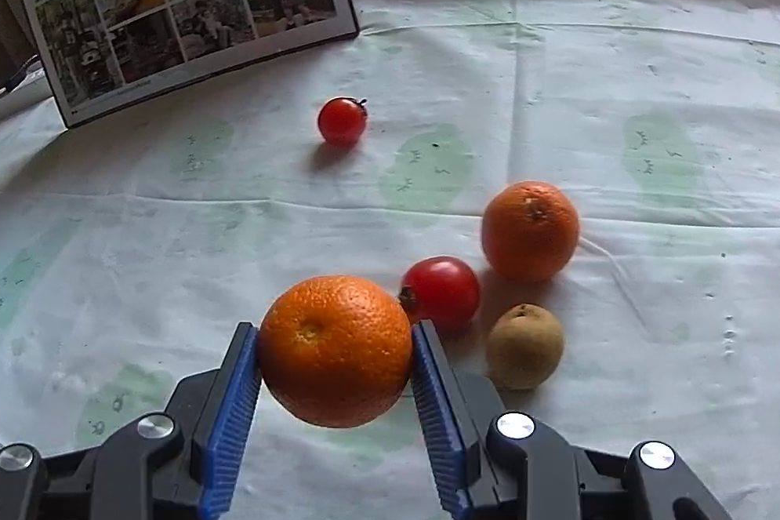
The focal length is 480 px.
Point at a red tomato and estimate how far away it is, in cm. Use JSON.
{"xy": [442, 292], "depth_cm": 16.3}
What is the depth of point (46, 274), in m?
0.266
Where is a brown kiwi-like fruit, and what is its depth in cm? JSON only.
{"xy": [526, 347], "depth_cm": 14.0}
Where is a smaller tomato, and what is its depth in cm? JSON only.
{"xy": [342, 120], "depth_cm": 26.2}
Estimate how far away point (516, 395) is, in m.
0.149
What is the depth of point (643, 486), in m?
0.056
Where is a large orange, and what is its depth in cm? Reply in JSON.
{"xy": [336, 351], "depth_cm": 10.4}
